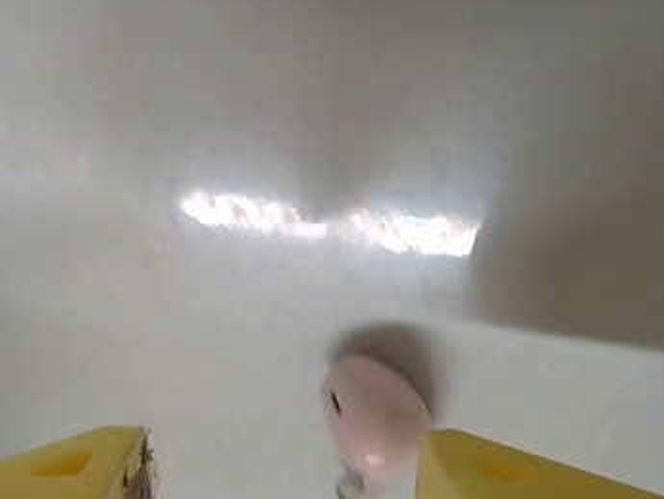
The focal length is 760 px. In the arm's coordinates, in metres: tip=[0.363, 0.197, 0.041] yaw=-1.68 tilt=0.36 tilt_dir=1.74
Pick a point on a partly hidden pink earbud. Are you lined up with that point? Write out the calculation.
Partly hidden pink earbud: at (378, 415)
Spot straight below the gripper: (338, 339)
Gap right in the image ≈ 0.009 m
Gap up in the image ≈ -0.005 m
Image right, in the arm's axes = (cos(yaw), sin(yaw)) = (cos(-1.68), sin(-1.68)) = (-0.109, -0.994)
Image up, in the arm's axes = (-sin(yaw), cos(yaw)) = (0.994, -0.109)
Move = gap right · image right + gap up · image up = 0.009 · (-0.109, -0.994) + (-0.005) · (0.994, -0.109) = (-0.006, -0.008) m
Target = tip + move = (0.363, 0.197) + (-0.006, -0.008) = (0.357, 0.189) m
Distance to move = √((-0.006)² + (-0.008)²) = 0.010 m
Lined up (within 0.02 m)? 0.010 < 0.02, so yes
